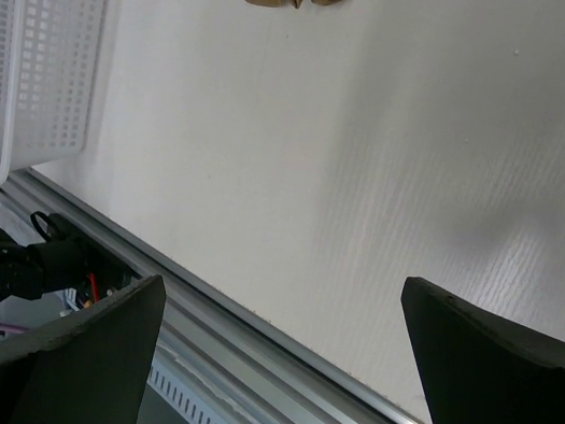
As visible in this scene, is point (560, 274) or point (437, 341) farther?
point (560, 274)

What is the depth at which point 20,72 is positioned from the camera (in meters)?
0.43

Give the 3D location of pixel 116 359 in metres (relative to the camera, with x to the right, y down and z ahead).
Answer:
(-0.041, 0.037, 0.102)

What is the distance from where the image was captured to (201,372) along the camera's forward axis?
38.1cm

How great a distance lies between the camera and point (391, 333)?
1.010 feet

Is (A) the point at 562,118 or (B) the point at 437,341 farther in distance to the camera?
(A) the point at 562,118

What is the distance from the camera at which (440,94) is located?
0.28 metres

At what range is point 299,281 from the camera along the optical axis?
356 mm

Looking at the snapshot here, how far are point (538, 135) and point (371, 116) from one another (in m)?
0.11

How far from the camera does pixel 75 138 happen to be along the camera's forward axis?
0.51 meters

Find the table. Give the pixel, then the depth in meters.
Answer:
(387, 143), 0.300 meters

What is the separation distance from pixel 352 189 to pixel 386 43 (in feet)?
0.35

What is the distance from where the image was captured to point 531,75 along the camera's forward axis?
24.3cm

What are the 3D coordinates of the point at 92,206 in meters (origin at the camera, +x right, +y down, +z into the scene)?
(-0.245, -0.009, 0.535)

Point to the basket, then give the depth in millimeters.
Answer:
(20,59), 421 millimeters

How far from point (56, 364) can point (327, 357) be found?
0.965 feet

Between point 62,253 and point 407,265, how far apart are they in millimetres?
400

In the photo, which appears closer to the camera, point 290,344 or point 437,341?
point 437,341

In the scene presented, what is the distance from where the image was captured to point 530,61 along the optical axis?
0.24 m
